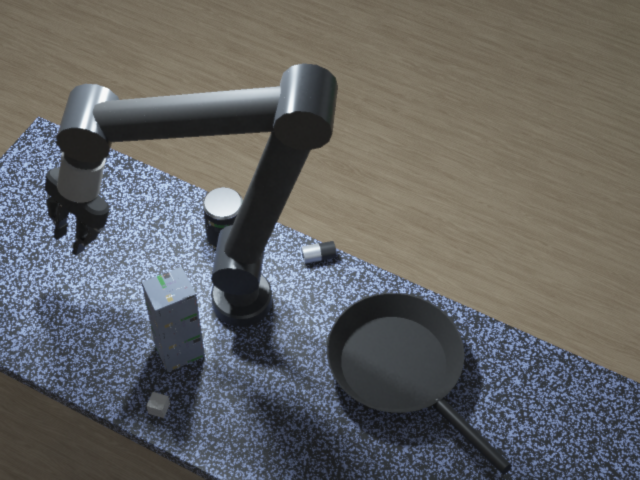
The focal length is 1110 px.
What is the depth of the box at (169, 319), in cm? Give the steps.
True size ≈ 8.3 cm
Edge pixels: (150, 324), (198, 314)
Apparent size = √((198 − 150)² + (324 − 314)²) = 49 px
Distance = focal length × true size / apparent size = 1110 × 8.3 / 49 = 188.0 cm
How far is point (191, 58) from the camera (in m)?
3.258
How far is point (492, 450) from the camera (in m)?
1.801
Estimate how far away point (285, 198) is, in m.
1.737
